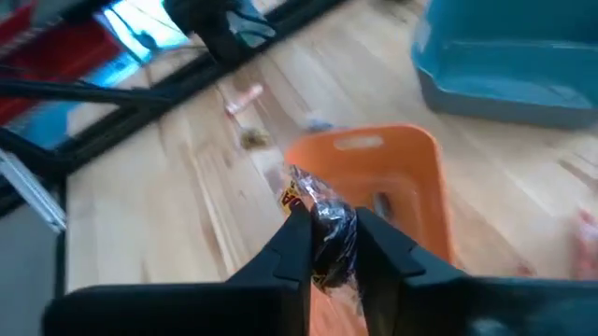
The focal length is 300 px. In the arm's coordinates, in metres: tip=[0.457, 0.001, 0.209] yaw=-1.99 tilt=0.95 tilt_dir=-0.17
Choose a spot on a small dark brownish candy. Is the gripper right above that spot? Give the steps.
Small dark brownish candy: pixel (324, 222)
Going straight down, the gripper lands at: (334, 220)
Error right in the picture ≈ 0.001 m
Error up in the picture ≈ -0.006 m
Picture right, in the arm's axes = (cos(yaw), sin(yaw)) = (cos(-1.99), sin(-1.99)) = (-0.407, -0.913)
Picture up, in the arm's axes = (-sin(yaw), cos(yaw)) = (0.913, -0.407)
Move = error right * picture right + error up * picture up = 0.001 * (-0.407, -0.913) + (-0.006) * (0.913, -0.407) = (-0.006, 0.002) m
Target = tip + move = (0.457, 0.001) + (-0.006, 0.002) = (0.451, 0.003) m
Distance to move = sqrt((-0.006)^2 + 0.002^2) = 0.006 m
Lined up (within 0.02 m)? 0.006 < 0.02, so yes
